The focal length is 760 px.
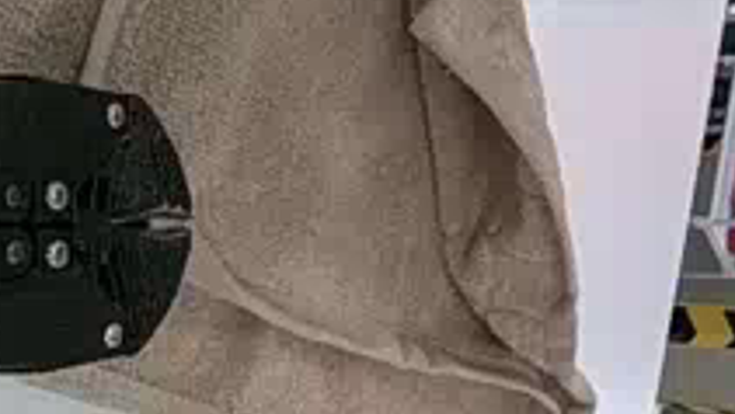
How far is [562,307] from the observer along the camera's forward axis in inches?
13.23

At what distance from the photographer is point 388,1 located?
310 mm

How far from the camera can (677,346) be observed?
222.8 centimetres

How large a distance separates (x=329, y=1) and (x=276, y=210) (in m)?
0.081

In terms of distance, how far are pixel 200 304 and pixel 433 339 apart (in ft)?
0.380

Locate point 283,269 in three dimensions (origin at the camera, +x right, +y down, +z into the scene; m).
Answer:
(-0.029, 0.022, 0.271)

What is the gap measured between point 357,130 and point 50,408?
144 millimetres

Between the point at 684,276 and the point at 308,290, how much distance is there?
2.103 metres

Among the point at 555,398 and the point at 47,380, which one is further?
the point at 555,398

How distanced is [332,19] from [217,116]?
0.063m

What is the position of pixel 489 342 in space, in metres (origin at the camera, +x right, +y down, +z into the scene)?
(0.057, 0.063, 0.345)

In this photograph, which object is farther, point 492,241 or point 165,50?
point 492,241

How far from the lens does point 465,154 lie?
326 millimetres

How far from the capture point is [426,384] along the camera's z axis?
32.9cm

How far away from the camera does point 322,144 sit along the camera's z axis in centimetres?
28.6

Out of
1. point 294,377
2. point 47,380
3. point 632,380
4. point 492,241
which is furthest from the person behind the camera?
point 632,380

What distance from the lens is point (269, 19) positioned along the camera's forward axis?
26.6 cm

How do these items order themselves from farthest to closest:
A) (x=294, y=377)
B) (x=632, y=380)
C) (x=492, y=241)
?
(x=632, y=380) → (x=492, y=241) → (x=294, y=377)

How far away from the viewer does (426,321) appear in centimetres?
32.4

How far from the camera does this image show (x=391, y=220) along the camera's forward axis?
311 millimetres

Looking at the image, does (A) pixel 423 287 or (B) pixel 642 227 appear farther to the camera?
(B) pixel 642 227

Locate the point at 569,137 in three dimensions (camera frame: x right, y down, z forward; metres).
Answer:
(0.125, -0.043, 0.458)

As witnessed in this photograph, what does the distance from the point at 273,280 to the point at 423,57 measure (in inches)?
4.50
